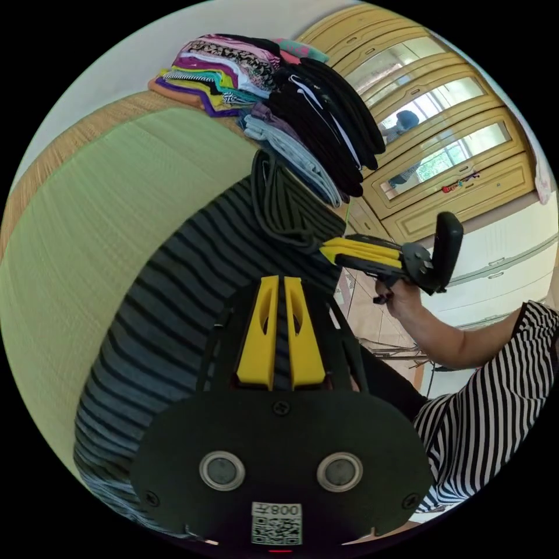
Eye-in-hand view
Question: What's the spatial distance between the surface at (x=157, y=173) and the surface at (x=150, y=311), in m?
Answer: About 0.259 meters.

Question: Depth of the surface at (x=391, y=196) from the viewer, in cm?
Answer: About 103.9 centimeters.

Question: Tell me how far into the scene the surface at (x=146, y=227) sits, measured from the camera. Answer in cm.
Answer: About 19.5 centimeters.

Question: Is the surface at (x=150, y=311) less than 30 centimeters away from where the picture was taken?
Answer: Yes.

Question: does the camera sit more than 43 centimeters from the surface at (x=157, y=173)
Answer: No.

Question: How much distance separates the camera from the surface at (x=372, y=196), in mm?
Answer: About 1110 millimeters.

